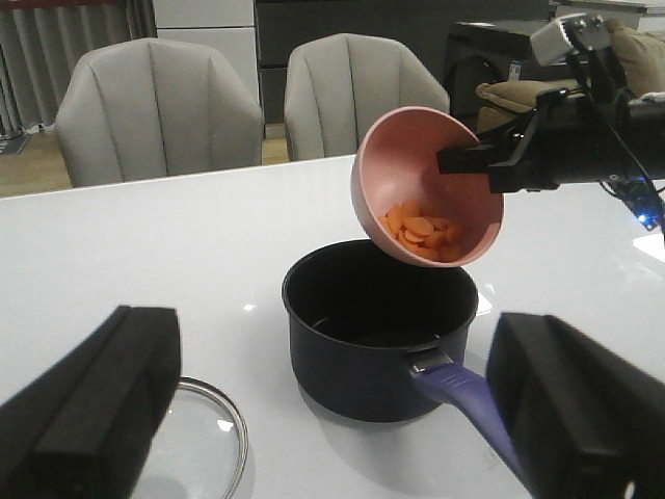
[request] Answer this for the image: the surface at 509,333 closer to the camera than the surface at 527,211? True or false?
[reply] True
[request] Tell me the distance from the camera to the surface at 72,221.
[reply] 29.6 inches
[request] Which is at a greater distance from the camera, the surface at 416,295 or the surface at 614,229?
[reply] The surface at 614,229
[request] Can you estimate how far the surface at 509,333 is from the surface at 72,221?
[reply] 30.5 inches
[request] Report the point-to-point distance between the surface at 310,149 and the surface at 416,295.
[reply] 36.0 inches
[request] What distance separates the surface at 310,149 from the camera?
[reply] 54.2 inches
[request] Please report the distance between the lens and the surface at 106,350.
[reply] 3.5 inches
